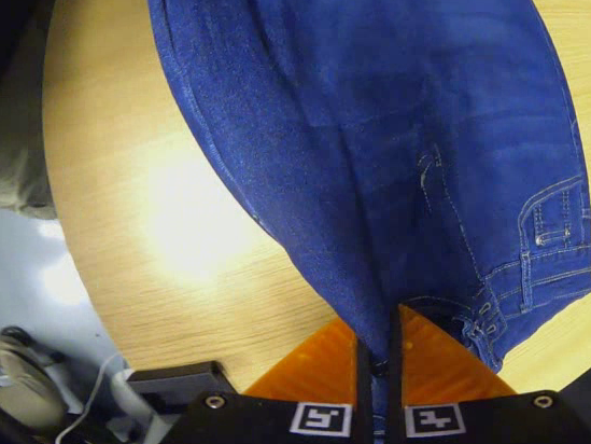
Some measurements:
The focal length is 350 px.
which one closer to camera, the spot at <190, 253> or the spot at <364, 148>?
the spot at <364, 148>
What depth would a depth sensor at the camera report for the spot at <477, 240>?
around 19.2 cm
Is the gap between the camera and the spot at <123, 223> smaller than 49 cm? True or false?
true
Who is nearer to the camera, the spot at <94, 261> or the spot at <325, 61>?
the spot at <325, 61>
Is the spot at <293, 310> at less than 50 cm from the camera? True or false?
true
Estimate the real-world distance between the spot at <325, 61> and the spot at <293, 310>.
around 16.7 cm
